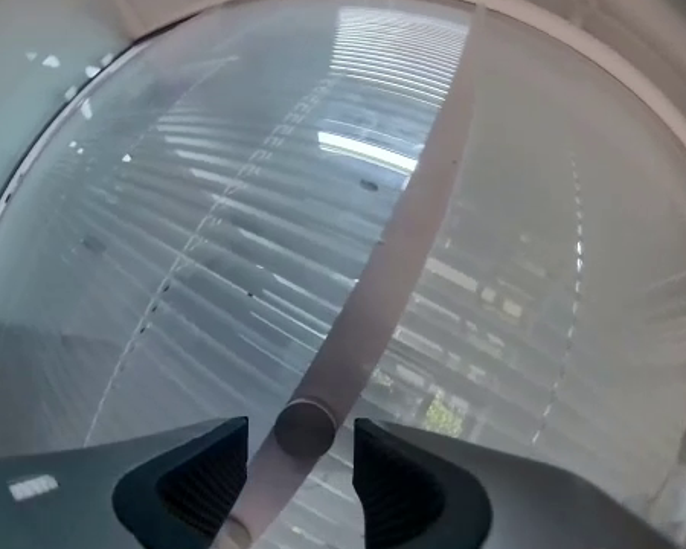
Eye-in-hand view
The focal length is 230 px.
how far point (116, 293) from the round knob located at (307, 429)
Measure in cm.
22.5 centimetres
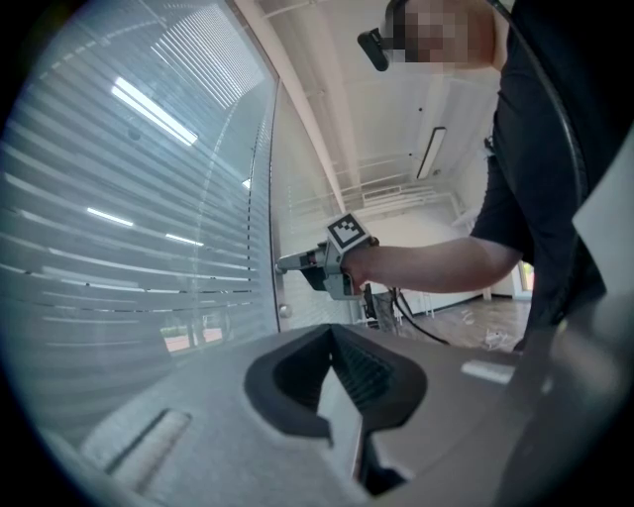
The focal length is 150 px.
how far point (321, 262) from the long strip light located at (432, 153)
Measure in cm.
250.5 centimetres
